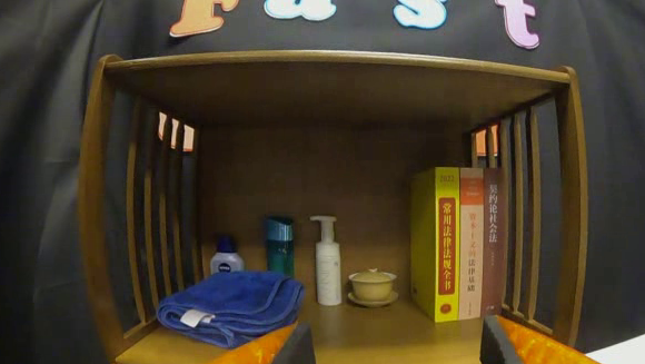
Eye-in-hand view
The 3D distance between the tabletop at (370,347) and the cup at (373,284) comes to 18.1 cm.
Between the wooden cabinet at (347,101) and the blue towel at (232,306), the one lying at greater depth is the wooden cabinet.
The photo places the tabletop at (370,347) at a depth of 43.8 cm.
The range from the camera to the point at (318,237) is 71.4 cm.
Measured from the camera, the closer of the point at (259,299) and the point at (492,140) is the point at (259,299).
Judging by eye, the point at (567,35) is 128.6 cm from the camera.
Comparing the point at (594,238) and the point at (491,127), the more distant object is the point at (594,238).
